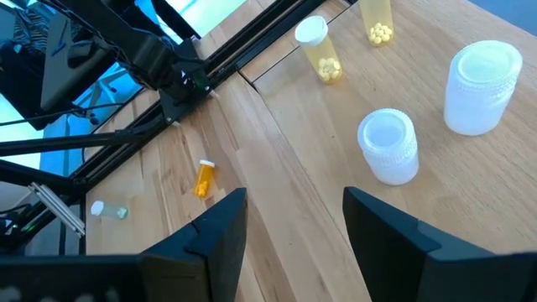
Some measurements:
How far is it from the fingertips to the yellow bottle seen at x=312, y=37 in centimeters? The yellow bottle seen at x=312, y=37 is 16 centimeters away.
